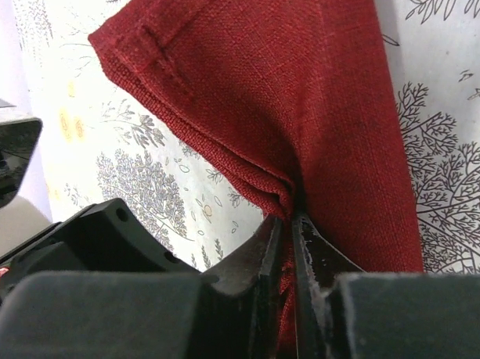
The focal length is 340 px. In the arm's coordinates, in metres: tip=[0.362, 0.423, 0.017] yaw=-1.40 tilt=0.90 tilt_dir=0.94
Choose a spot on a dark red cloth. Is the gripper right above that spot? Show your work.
Dark red cloth: at (250, 61)
Where the gripper would land: (303, 209)
Offset right in the image ~ -0.005 m
Offset up in the image ~ 0.065 m
Image right, in the arm's axes = (cos(yaw), sin(yaw)) = (cos(-1.40), sin(-1.40)) = (0.170, -0.985)
Image up, in the arm's axes = (-sin(yaw), cos(yaw)) = (0.985, 0.170)
Move = offset right * image right + offset up * image up = -0.005 * (0.170, -0.985) + 0.065 * (0.985, 0.170) = (0.063, 0.016) m
New position = tip + move = (0.362, 0.423) + (0.063, 0.016) = (0.425, 0.439) m
Length of the move = sqrt(0.063**2 + 0.016**2) = 0.065 m
Lined up (within 0.02 m)? 0.065 >= 0.02, so no
